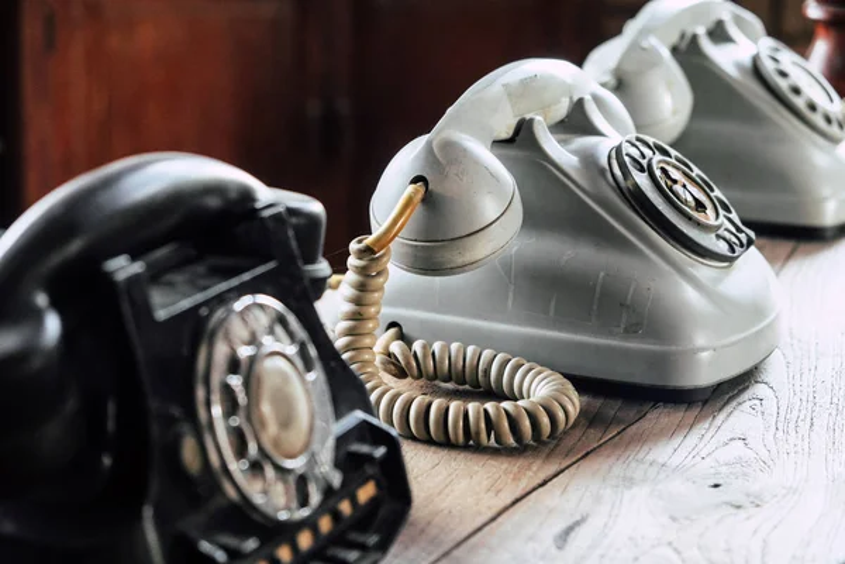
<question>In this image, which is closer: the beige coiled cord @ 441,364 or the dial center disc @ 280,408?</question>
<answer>the dial center disc</answer>
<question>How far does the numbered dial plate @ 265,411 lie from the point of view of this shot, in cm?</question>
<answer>68.6 cm</answer>
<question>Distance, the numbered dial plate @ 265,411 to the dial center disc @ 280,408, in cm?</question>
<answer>0.7 cm</answer>
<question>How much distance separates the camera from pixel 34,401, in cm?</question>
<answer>64.1 cm</answer>
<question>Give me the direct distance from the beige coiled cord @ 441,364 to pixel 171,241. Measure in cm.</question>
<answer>23.1 cm</answer>
